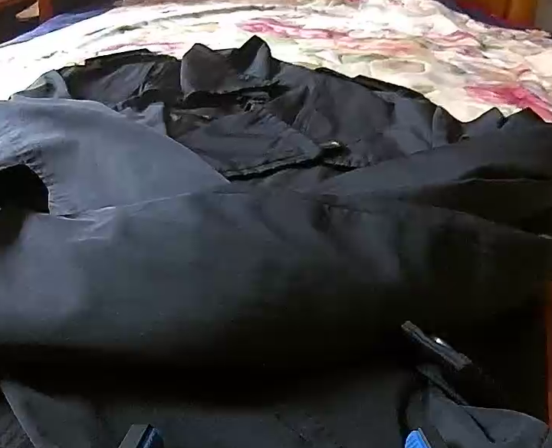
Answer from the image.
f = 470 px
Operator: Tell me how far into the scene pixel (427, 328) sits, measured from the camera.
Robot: about 13.1 centimeters
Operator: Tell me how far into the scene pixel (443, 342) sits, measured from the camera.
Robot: about 12.6 centimeters
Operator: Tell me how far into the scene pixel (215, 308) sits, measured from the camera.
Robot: about 12.0 centimeters
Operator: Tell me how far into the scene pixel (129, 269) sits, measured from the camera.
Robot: about 12.5 centimeters
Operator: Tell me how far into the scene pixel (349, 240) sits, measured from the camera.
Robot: about 13.2 centimeters
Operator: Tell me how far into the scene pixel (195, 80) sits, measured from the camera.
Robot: about 40.0 centimeters
